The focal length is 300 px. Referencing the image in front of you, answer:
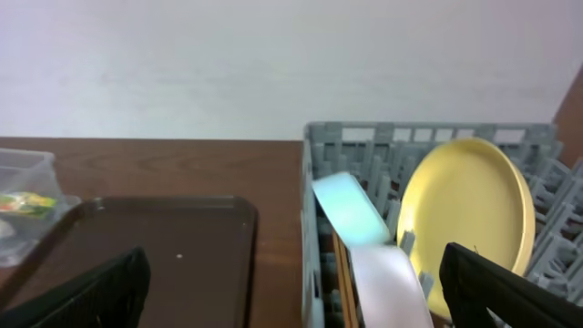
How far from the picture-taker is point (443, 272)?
9.5 cm

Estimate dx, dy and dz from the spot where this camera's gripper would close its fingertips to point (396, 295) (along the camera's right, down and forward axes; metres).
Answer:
(0.084, 0.068, 0.132)

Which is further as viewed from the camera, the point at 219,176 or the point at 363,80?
the point at 363,80

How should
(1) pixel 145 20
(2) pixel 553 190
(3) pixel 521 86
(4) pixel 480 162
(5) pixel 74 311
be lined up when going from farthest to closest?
(3) pixel 521 86
(1) pixel 145 20
(2) pixel 553 190
(4) pixel 480 162
(5) pixel 74 311

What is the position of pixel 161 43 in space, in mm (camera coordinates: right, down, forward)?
(-253, -237, 584)

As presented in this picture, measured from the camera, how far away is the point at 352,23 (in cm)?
56.0

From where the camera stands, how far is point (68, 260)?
15.73 inches

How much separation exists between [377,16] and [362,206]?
1.329ft

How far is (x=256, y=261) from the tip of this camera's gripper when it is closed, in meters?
0.327

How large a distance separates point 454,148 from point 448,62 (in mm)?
342

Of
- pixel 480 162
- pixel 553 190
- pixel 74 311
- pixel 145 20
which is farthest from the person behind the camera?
pixel 145 20

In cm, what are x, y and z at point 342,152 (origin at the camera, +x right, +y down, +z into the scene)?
(10.2, -1.9, 56.1)

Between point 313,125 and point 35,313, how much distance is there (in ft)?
1.622

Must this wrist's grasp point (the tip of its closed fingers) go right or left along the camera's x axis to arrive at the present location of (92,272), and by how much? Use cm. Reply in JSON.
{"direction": "left", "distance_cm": 4.9}

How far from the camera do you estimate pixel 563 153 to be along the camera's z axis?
59.3 cm

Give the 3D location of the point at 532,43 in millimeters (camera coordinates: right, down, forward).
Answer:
(473, -231, 568)

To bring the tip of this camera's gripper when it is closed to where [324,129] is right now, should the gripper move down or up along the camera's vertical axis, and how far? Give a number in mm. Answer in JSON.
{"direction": "up", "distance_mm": 94}

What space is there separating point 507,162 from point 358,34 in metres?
0.401

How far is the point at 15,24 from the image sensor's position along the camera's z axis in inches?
22.54

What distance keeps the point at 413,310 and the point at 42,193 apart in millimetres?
510

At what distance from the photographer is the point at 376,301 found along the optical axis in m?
0.225

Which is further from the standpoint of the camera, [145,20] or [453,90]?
[453,90]

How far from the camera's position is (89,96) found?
2.107 feet

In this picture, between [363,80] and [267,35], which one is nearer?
[267,35]

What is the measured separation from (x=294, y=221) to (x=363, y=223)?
0.166 meters

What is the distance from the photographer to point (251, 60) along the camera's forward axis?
0.598 m

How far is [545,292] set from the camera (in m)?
0.063
